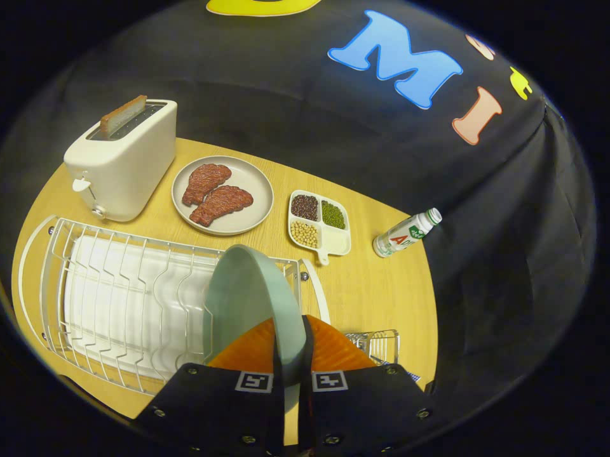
the wooden table at pixel x=379, y=285 ↔ point x=226, y=205 distance ... 39.0 centimetres
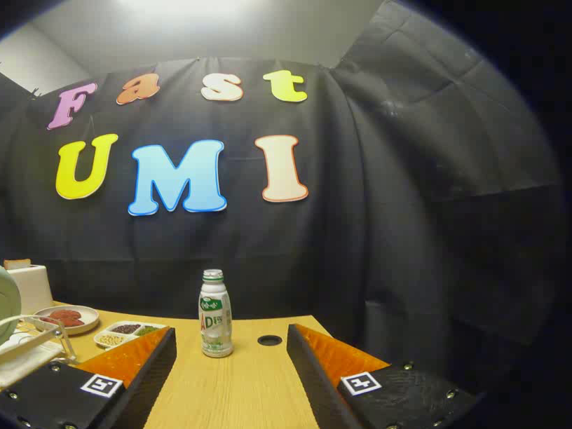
the green cap at pixel x=212, y=275 ↔ point x=99, y=247 distance ... 54.6 centimetres
